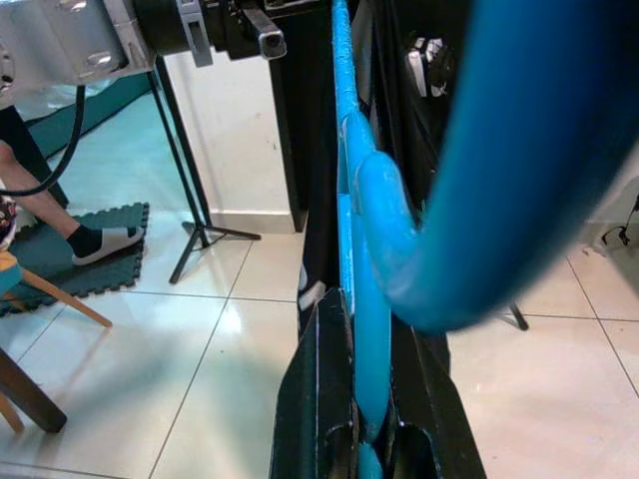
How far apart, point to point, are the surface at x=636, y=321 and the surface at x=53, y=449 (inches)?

58.6 inches.

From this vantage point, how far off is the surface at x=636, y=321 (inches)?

41.2 inches.

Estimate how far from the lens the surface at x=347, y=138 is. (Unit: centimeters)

9.5 centimeters.

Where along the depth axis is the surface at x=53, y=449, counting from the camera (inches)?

37.5 inches.

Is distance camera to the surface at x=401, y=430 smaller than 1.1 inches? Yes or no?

No.

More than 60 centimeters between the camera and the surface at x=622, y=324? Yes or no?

Yes.

